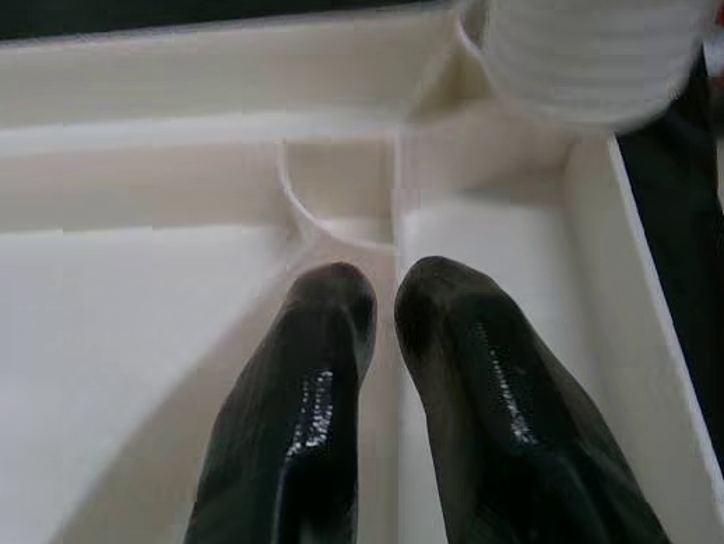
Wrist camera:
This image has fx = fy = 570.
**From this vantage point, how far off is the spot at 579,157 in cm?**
16.4 centimeters

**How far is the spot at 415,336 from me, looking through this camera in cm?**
9.1 centimeters

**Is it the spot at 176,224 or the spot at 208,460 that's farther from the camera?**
the spot at 176,224

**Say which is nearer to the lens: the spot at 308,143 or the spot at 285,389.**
the spot at 285,389

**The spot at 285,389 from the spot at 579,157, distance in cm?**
13.2 centimeters

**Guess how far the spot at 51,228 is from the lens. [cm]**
17.8 centimeters

